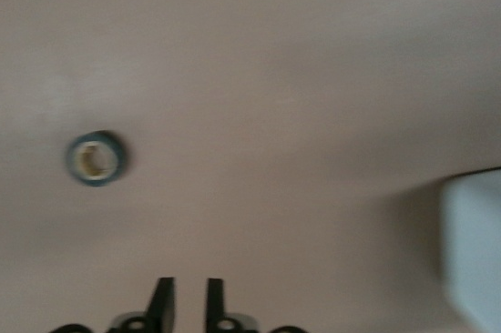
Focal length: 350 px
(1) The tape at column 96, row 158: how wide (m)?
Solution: Roughly 0.062 m.
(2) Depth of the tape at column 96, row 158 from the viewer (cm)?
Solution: About 34.5 cm.
